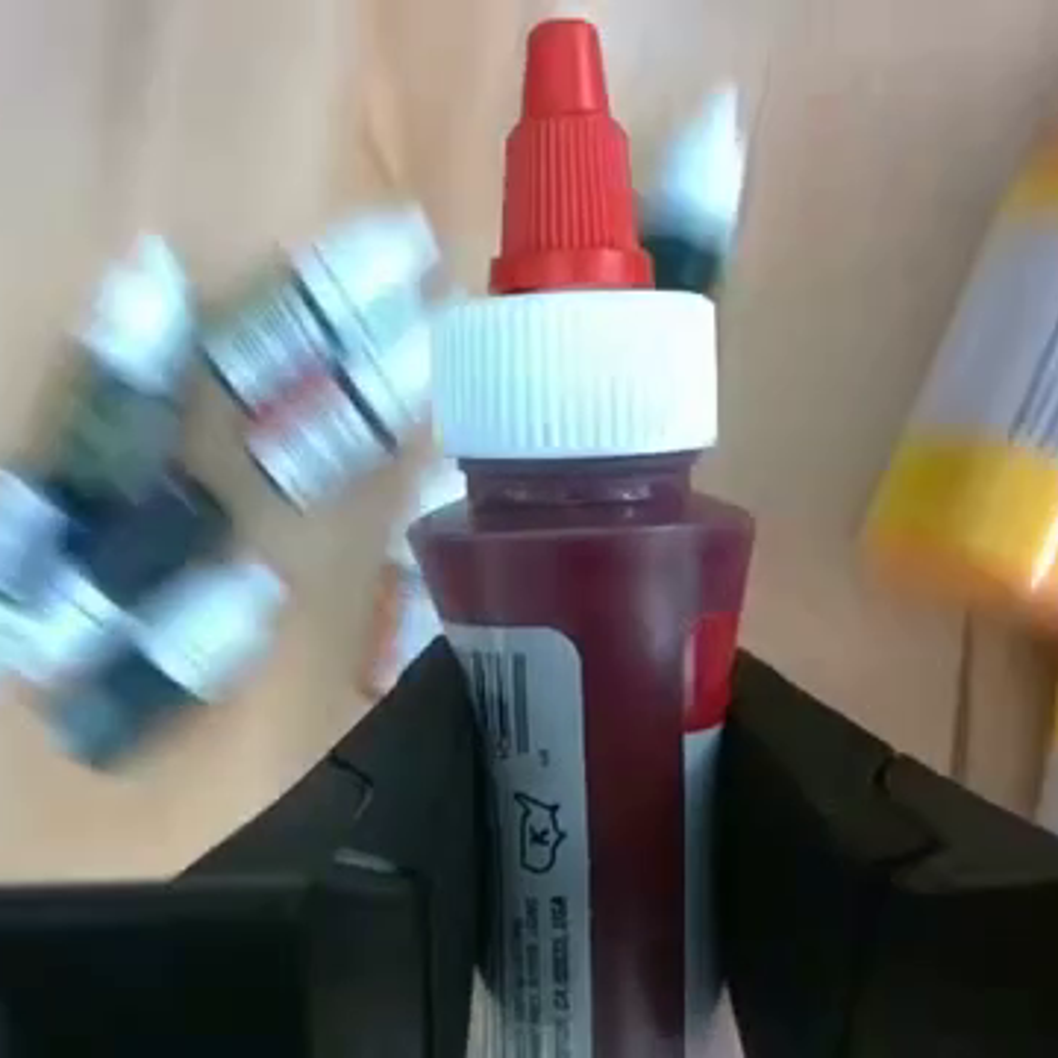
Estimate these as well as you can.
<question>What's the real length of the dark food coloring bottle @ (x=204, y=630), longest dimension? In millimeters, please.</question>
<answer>47 millimeters</answer>
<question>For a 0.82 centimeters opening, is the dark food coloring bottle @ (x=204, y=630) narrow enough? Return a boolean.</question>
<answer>false</answer>
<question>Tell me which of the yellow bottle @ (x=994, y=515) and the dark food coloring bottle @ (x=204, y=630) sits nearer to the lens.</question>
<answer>the yellow bottle</answer>
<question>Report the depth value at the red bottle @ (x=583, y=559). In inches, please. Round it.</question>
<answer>3 inches</answer>
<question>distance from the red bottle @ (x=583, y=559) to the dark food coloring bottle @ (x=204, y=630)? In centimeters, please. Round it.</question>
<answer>11 centimeters</answer>
